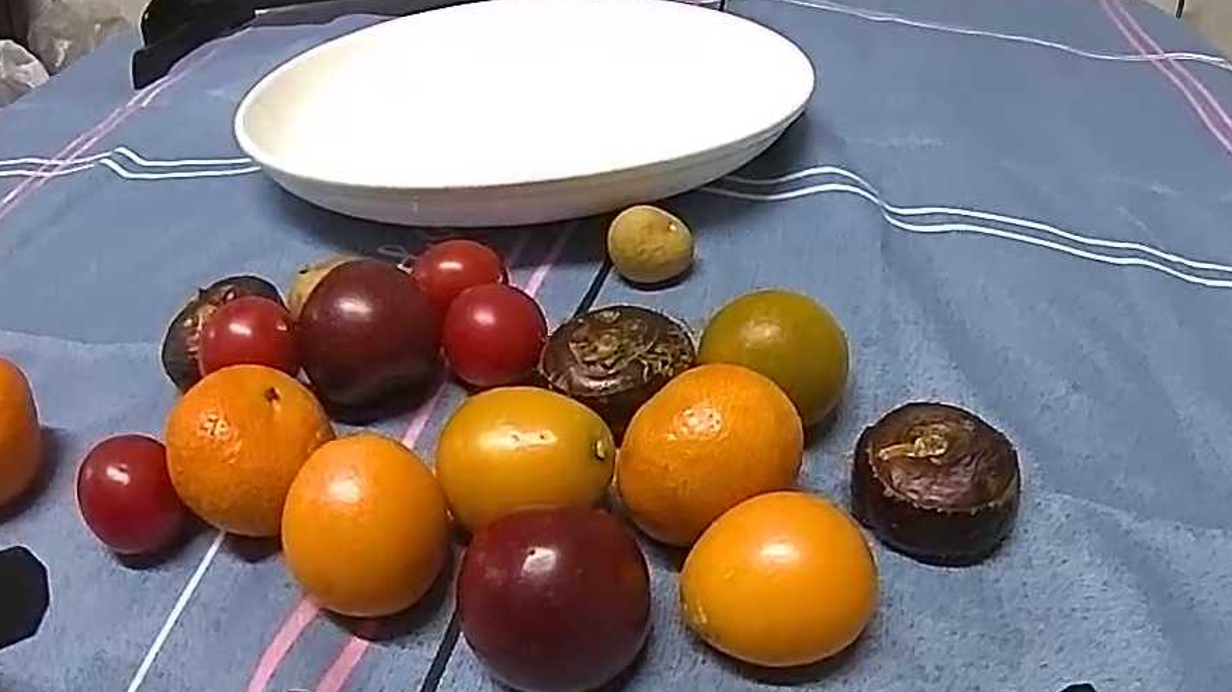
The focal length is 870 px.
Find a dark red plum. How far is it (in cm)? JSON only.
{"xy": [554, 601], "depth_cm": 15.5}
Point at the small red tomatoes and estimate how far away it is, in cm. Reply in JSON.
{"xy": [493, 334], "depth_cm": 22.9}
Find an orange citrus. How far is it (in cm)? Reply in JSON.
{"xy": [780, 580], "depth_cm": 16.2}
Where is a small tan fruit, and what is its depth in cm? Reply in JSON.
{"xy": [649, 243], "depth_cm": 27.3}
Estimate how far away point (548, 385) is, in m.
0.224
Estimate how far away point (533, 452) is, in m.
0.182
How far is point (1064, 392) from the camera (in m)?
0.246
